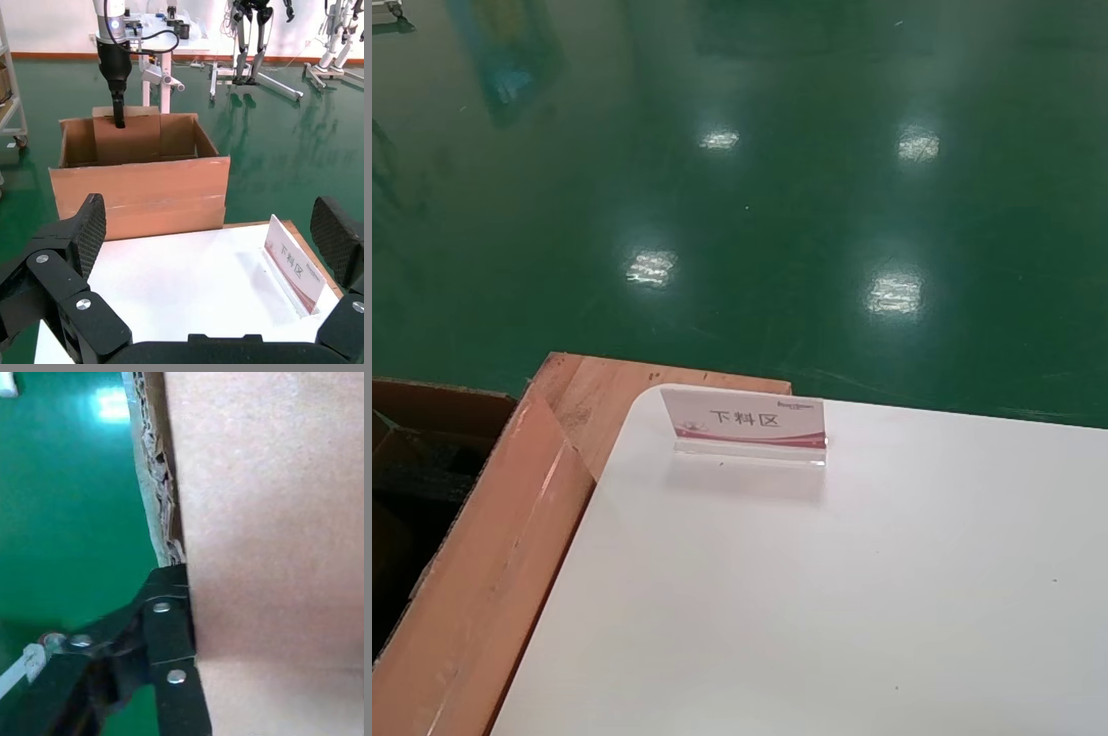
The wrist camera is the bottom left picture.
Guess how far the small cardboard box near (285, 484) is from the lens. Use cm. A rough figure will do. -> About 11 centimeters
Where along the depth axis is the spot at pixel (241, 426), counting from the camera in cm? A rough figure will do. -> About 11 centimeters
Can you see whether the spot at pixel (242, 724) or the spot at pixel (294, 431) is farther from the camera? -> The spot at pixel (242, 724)
How far is it from the small cardboard box near (285, 484) over to the spot at pixel (188, 387) in cm? A rough figure will do. -> About 3 centimeters
